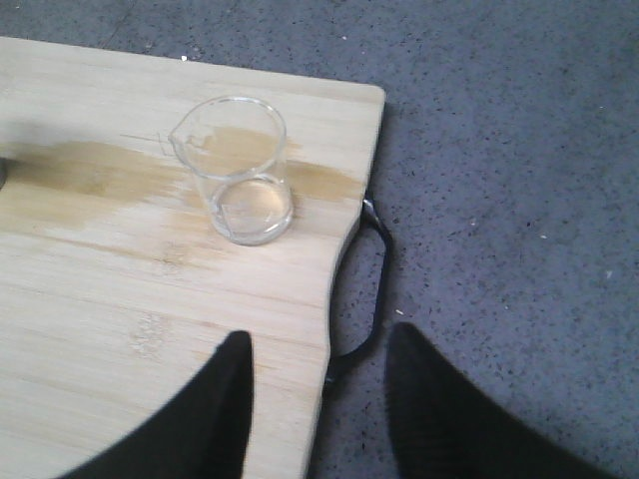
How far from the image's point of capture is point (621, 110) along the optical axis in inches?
12.61

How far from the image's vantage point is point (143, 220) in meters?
0.263

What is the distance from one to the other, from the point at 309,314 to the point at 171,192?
10.7 centimetres

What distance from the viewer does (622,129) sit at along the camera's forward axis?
312 mm

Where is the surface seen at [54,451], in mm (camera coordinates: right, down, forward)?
(-111, 92, 203)

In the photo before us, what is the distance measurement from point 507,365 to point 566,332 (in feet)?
0.117

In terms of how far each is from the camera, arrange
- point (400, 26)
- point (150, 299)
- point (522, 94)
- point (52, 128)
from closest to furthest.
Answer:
point (150, 299) → point (52, 128) → point (522, 94) → point (400, 26)

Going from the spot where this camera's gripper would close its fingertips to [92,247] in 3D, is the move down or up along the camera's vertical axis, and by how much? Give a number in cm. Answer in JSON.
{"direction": "up", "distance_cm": 2.2}

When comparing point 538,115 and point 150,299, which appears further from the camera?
point 538,115

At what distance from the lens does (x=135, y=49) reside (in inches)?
14.46

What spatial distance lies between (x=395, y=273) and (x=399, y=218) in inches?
1.42

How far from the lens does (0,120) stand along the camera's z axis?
307 millimetres

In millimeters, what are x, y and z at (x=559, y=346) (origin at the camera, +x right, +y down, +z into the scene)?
(115, 57, 239)

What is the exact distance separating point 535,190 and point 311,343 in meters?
0.164

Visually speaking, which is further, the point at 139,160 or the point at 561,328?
the point at 139,160

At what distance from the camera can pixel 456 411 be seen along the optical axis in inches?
3.04

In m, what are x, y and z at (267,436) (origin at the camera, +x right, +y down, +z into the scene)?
(-0.023, 0.086, 0.204)

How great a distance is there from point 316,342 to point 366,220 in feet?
0.262

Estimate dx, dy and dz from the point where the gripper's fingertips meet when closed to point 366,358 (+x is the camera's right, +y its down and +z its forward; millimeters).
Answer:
(21, 32, 121)

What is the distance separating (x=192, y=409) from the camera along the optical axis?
0.079m

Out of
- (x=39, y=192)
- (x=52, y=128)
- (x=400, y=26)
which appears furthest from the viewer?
(x=400, y=26)

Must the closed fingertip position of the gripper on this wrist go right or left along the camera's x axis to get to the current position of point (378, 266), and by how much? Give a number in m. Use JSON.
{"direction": "right", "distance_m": 0.029}

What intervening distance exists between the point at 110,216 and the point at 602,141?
295 mm

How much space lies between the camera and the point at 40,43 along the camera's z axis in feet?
1.132

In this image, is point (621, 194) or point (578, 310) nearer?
point (578, 310)

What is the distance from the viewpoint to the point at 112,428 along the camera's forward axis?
0.207 meters

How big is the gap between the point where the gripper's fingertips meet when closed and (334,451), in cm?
12.0
